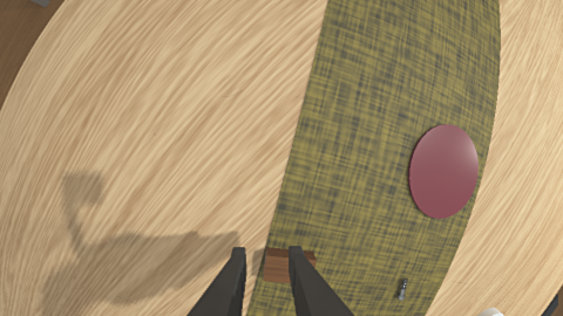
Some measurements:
Prompt: Tell me how much farther the gripper must advance to line up with the coaster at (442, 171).
Response: Approx. 6.9 centimetres.

Prompt: Give me the in-plane correction for aiming the gripper at the bolt.
Response: 15.0 centimetres to the right / 8.0 centimetres down.

Prompt: pointing at the coaster: required horizontal and vertical move
Response: 17.9 centimetres to the right / 5.1 centimetres up.

Prompt: The block: lateral and vertical shift needed to align the TCP?
Response: 1.2 centimetres to the right / 3.3 centimetres down.

Prompt: How far is pixel (176, 105) displaced sideways from the gripper fingers?
Response: 7.9 centimetres to the left.

